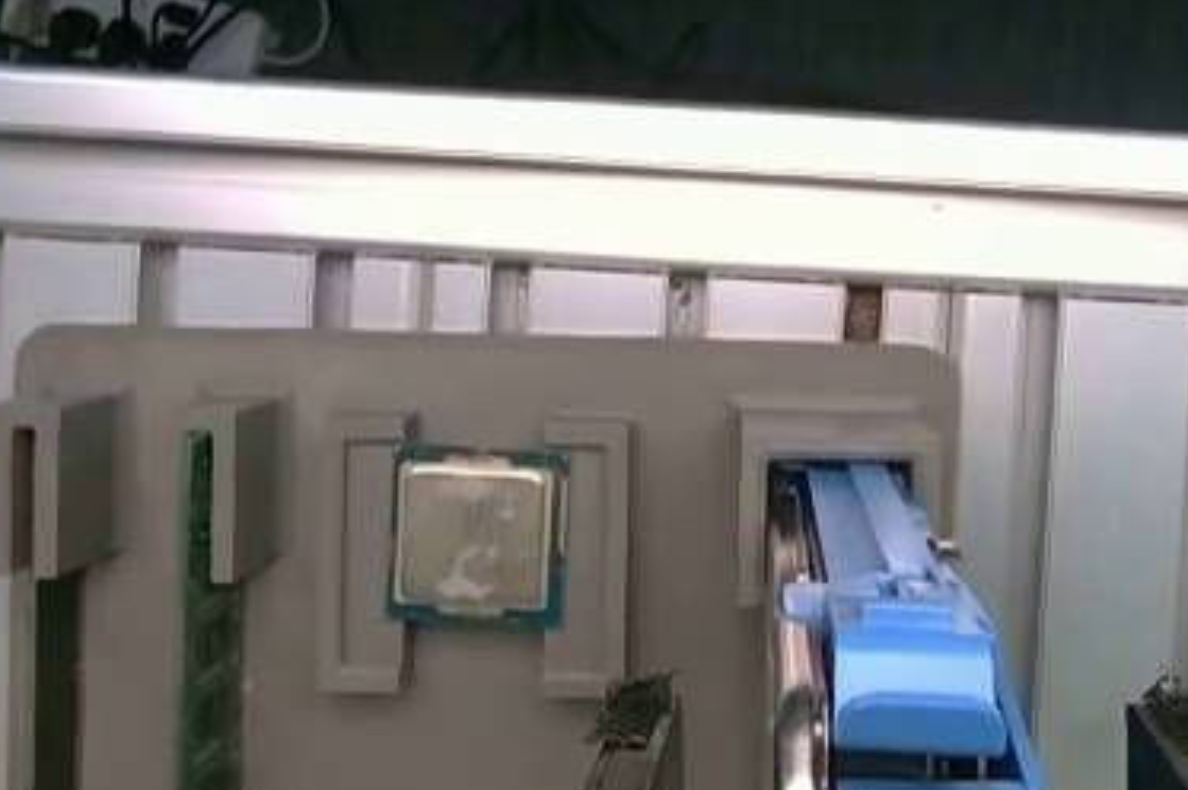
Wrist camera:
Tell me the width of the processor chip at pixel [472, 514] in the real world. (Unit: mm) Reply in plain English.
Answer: The physical width of the processor chip at pixel [472, 514] comes out to 34 millimeters.
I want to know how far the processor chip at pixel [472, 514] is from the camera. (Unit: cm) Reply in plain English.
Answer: The processor chip at pixel [472, 514] appears at a camera distance of 26.3 centimeters.
